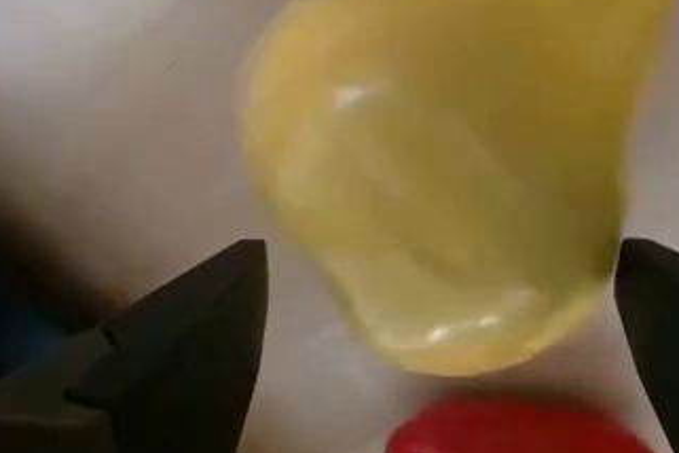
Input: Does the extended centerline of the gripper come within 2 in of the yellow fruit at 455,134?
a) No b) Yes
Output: b
